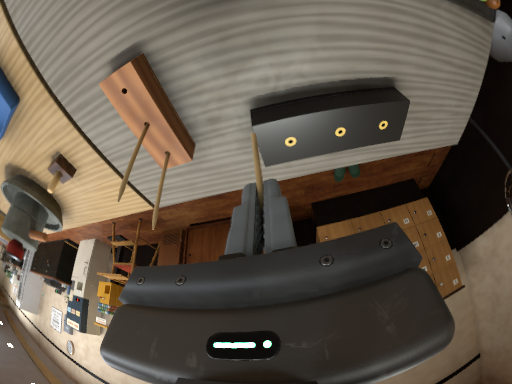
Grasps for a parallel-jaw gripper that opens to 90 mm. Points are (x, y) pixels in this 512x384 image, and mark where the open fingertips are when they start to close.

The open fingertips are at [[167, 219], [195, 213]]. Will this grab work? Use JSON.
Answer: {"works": false, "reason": "misses"}

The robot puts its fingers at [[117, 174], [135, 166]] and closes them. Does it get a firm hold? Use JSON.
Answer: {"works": true}

